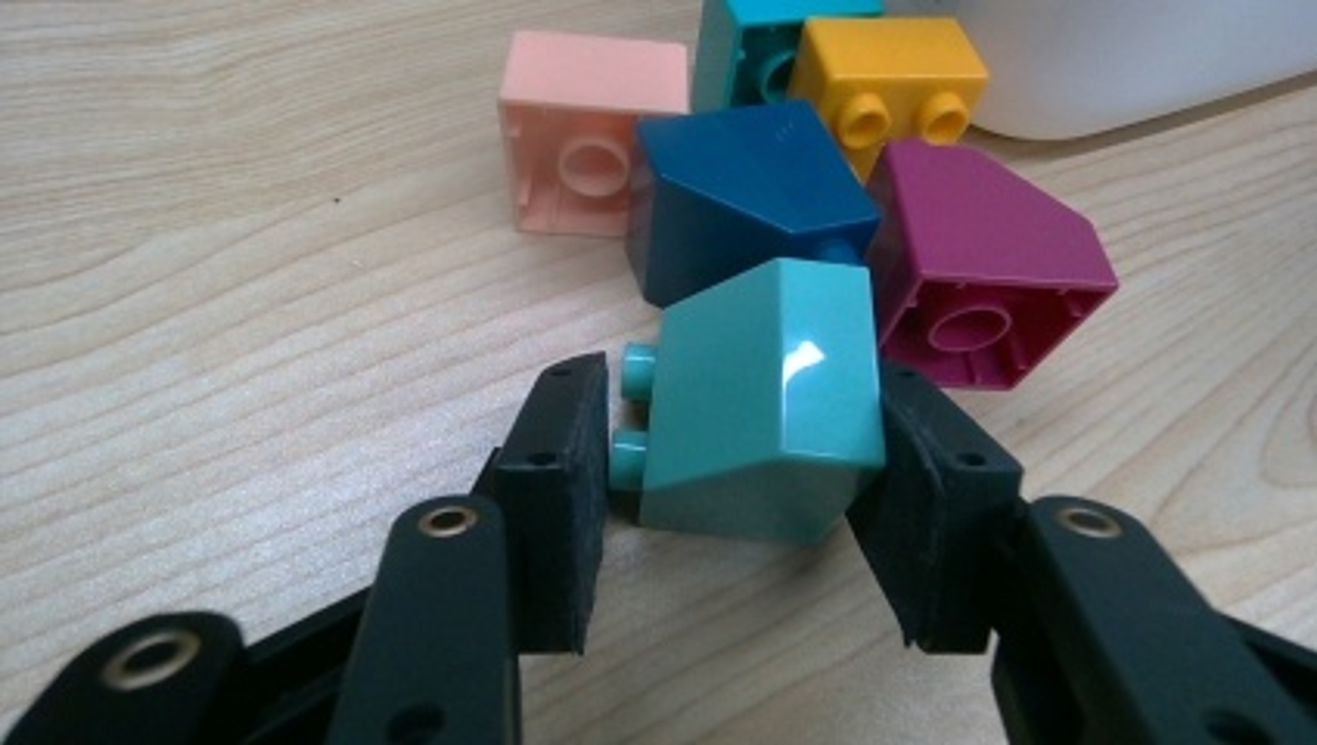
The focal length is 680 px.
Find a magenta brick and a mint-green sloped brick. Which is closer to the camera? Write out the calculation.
Magenta brick: at (986, 259), depth ≈ 10.0 cm
Mint-green sloped brick: at (768, 398), depth ≈ 7.6 cm
Depths: 7.6 < 10.0
Closer: mint-green sloped brick
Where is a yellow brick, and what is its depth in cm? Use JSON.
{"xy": [886, 72], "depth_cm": 12.2}
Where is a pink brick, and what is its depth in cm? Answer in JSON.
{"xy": [591, 131], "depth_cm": 11.4}
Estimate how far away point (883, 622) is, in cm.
10.3
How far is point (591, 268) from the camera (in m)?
0.133
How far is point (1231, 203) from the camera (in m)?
0.159
